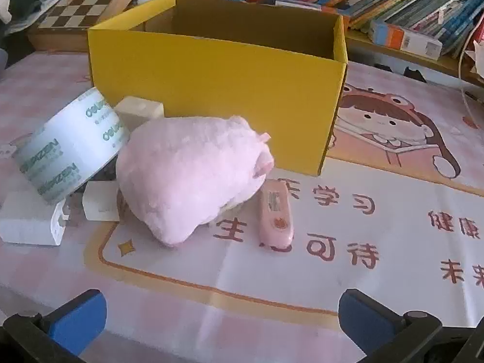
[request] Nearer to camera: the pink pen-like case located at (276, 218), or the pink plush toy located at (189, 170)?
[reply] the pink plush toy
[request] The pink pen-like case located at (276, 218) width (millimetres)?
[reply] around 24 mm
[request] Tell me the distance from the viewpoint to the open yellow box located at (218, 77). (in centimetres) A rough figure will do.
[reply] around 30 cm
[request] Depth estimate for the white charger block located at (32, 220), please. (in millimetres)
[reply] around 245 mm
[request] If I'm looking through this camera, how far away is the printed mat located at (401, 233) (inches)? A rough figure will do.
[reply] around 12 in
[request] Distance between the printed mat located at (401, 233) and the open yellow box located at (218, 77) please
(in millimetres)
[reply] around 214 mm
